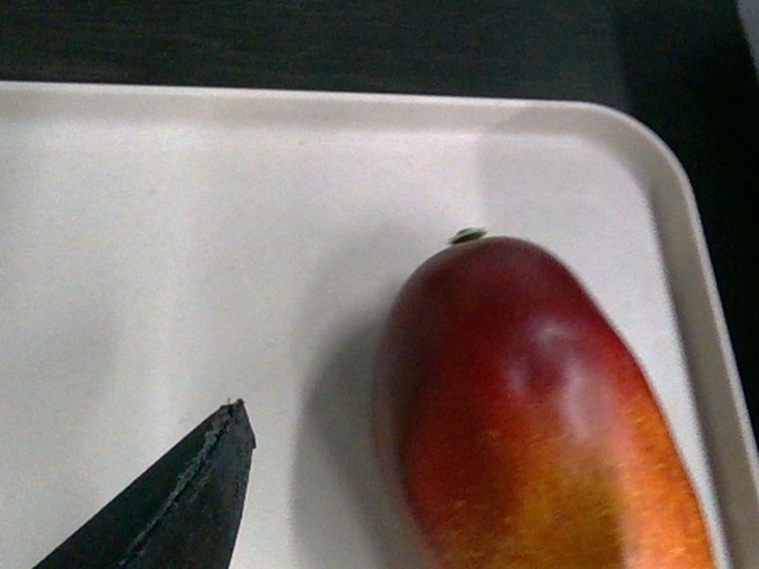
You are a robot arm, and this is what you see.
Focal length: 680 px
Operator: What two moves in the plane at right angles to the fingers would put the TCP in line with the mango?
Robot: right 0.5 centimetres, down 2.4 centimetres
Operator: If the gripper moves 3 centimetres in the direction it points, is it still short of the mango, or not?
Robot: no
